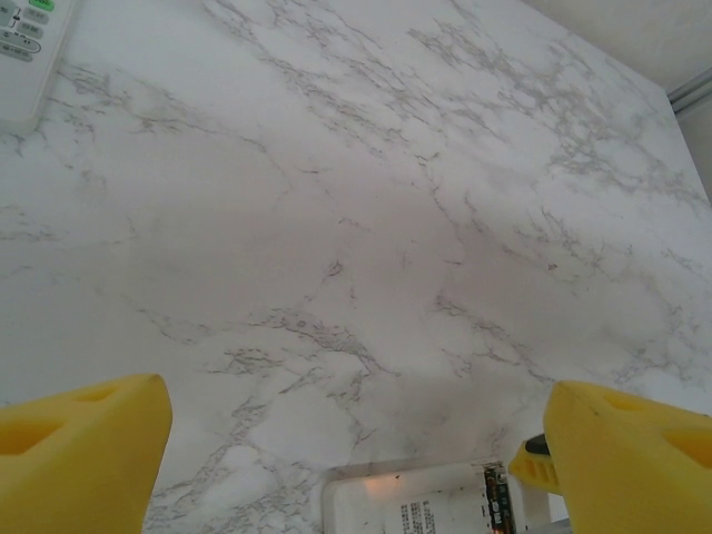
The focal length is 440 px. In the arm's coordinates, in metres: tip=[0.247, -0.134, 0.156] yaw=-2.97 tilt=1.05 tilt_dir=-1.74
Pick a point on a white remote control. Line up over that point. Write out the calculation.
White remote control: at (36, 27)
Where the gripper would land: (207, 435)
Error right in the image ≈ -0.126 m
Error up in the image ≈ 0.205 m
Image right, in the arm's axes = (cos(yaw), sin(yaw)) = (cos(-2.97), sin(-2.97)) = (-0.985, -0.171)
Image up, in the arm's axes = (-sin(yaw), cos(yaw)) = (0.171, -0.985)
Move = error right × image right + error up × image up = -0.126 × (-0.985, -0.171) + 0.205 × (0.171, -0.985) = (0.159, -0.180) m
New position = tip + move = (0.247, -0.134) + (0.159, -0.180) = (0.406, -0.314) m
Length of the move = √(0.159² + (-0.180)²) = 0.240 m
Already lined up (within 0.02 m)? 0.240 ≥ 0.02, so no
